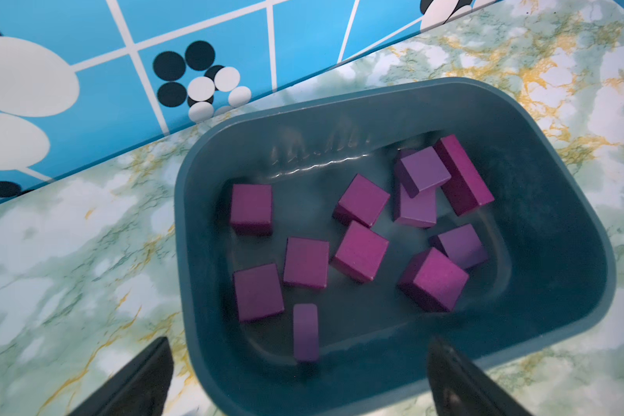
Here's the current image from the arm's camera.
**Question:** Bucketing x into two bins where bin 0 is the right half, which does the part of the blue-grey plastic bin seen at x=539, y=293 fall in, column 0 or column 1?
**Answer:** Column 0.

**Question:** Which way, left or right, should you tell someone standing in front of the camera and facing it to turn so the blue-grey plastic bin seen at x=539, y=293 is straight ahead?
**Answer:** Left.

